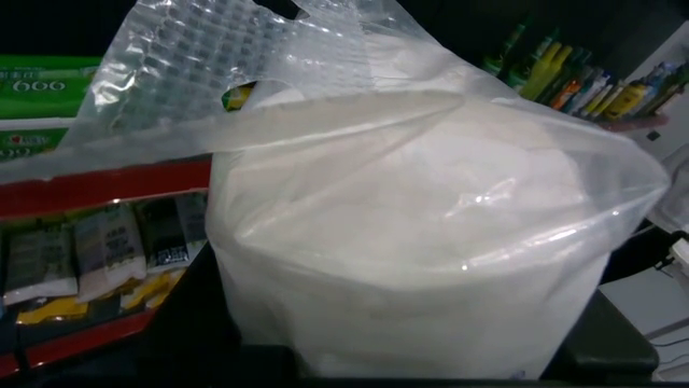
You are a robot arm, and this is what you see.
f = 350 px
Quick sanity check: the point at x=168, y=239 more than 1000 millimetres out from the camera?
no

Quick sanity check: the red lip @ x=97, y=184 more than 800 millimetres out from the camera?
no

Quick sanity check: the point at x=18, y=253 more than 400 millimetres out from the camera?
yes

